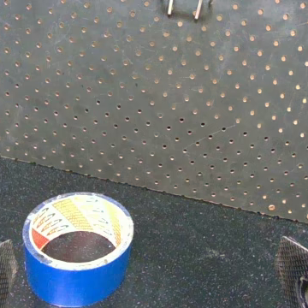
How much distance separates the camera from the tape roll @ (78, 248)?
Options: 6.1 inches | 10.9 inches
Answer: 10.9 inches
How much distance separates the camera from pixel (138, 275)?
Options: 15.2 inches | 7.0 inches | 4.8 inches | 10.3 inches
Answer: 10.3 inches
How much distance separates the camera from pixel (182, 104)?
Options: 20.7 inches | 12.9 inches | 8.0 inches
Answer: 12.9 inches
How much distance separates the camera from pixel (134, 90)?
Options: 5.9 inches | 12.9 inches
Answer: 12.9 inches
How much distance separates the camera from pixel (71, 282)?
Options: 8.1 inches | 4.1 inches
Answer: 8.1 inches
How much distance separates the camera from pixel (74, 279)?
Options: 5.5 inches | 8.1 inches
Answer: 8.1 inches
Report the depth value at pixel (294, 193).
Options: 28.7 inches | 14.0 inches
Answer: 14.0 inches
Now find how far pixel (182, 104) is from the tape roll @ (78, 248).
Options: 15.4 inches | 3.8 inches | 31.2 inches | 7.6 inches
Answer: 7.6 inches
